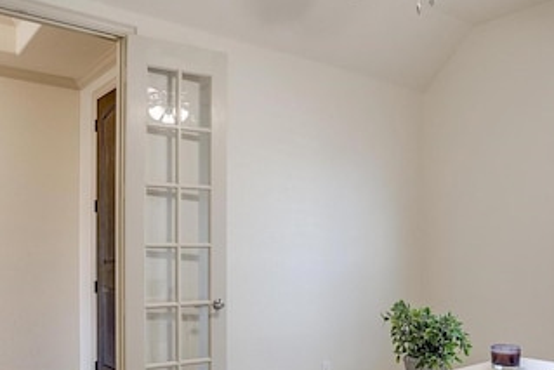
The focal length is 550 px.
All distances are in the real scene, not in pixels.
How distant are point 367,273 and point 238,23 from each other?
2129mm

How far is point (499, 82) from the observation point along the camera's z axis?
172 inches

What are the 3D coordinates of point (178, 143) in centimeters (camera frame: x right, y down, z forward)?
(-61, -24, 346)

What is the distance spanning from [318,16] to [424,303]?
2.58 meters

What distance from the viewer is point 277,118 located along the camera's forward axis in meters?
3.99

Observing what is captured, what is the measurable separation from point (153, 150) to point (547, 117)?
9.26ft

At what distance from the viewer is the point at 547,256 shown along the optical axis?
3.93 m

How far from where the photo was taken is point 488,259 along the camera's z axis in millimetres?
4299

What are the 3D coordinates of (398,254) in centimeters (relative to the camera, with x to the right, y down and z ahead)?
(105, 61, 464)

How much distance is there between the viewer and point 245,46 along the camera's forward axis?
388cm

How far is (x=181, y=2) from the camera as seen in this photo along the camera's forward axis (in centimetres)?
345

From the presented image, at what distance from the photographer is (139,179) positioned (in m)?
3.24

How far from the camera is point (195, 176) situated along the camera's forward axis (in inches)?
138

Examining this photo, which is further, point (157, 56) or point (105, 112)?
point (105, 112)

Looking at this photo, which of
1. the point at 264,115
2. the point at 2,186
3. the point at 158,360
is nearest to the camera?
the point at 158,360

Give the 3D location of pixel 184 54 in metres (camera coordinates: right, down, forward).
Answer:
(-0.56, -0.78, 3.49)

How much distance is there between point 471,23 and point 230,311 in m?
2.97

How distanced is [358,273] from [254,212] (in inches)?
43.8

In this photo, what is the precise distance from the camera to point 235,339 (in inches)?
142

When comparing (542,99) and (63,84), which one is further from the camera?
(63,84)

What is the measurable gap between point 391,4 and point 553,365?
2.82 m

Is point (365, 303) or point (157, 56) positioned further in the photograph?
point (365, 303)

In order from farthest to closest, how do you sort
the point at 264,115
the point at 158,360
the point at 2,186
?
the point at 2,186
the point at 264,115
the point at 158,360
